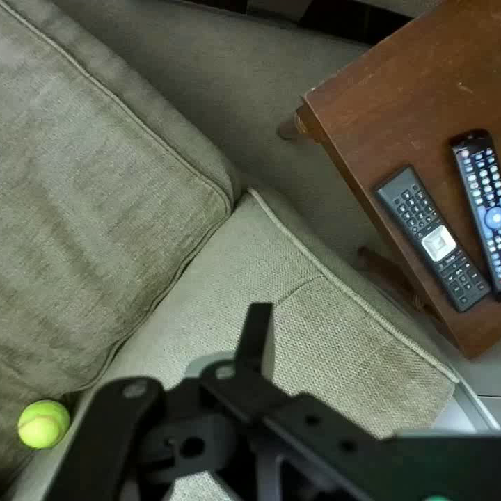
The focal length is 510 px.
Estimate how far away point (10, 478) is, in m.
0.740
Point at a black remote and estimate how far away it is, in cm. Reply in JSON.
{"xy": [401, 193], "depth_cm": 57.8}
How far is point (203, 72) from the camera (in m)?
1.046
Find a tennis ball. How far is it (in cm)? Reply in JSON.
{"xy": [43, 425], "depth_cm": 70.7}
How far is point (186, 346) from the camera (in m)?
0.561
